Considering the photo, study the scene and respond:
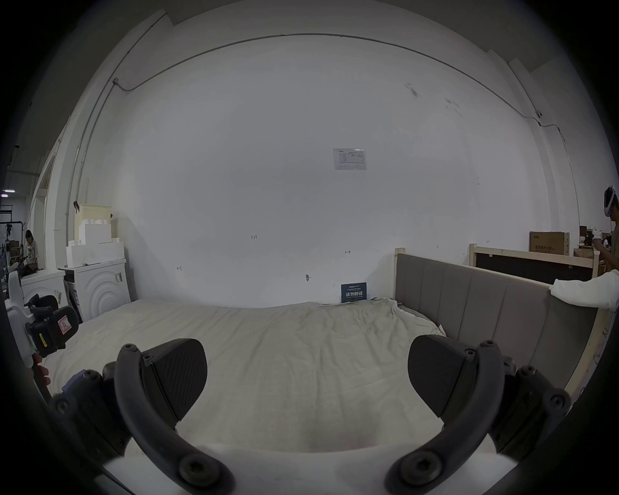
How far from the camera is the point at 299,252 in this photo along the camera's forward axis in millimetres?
1178

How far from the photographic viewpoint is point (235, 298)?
1.180 metres

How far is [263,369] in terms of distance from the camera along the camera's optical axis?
52.1 cm

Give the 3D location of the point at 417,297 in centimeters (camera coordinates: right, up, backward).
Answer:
(54.8, -25.3, -80.6)

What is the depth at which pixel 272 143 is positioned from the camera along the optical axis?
44.38 inches

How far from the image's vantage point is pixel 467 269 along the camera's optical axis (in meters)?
0.490

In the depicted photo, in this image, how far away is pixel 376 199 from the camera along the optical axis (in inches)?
45.95

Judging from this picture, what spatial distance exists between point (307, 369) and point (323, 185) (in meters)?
1.033

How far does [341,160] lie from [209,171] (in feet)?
3.088

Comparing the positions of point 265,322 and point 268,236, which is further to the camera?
point 268,236

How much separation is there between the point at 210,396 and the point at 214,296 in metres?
0.911

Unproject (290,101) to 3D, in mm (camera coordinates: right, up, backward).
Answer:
(-148, 1118, -1106)

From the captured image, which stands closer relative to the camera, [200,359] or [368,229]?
[200,359]

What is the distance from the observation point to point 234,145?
1.119 metres

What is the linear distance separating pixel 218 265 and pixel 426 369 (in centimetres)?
130.4

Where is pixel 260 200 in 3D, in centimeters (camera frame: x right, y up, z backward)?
(-32.8, 31.2, -115.1)

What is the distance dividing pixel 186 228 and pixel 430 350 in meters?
1.461

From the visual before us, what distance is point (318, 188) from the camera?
115.6 centimetres

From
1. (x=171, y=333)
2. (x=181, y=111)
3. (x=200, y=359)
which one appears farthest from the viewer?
(x=181, y=111)

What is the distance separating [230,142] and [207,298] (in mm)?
1152

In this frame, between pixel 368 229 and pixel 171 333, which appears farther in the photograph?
pixel 368 229

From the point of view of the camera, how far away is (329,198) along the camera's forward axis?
1.161 metres

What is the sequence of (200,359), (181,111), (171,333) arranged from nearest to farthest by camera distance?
(200,359), (171,333), (181,111)
